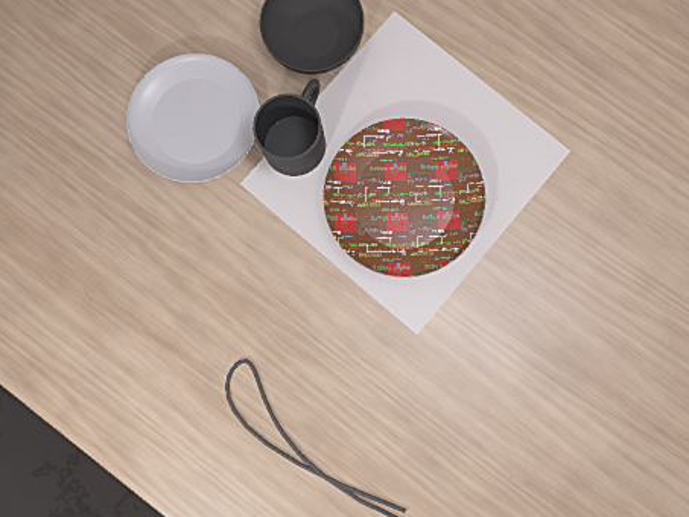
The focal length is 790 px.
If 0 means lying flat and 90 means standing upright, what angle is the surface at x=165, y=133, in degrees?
0 deg.
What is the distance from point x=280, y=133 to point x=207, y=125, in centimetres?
10 centimetres.
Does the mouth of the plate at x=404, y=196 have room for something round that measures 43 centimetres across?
No.
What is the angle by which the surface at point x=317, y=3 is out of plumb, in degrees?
62 deg.
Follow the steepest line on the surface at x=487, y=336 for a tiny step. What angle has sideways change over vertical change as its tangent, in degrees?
90 deg.
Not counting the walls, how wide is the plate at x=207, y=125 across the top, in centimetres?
17 centimetres.
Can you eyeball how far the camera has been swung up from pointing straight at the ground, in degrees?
7 deg.
